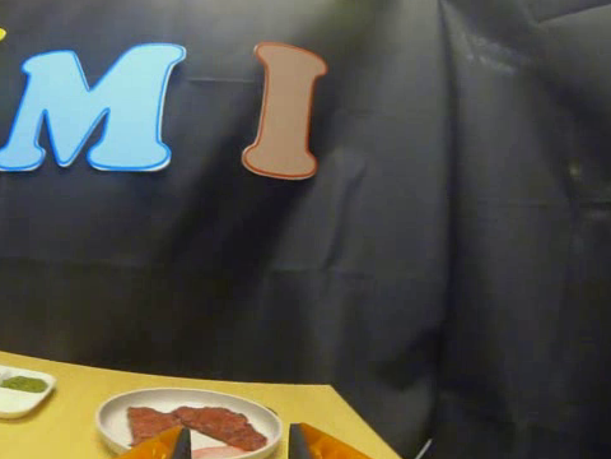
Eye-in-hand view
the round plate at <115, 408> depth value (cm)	40
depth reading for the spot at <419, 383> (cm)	75
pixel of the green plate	No green plate visible.
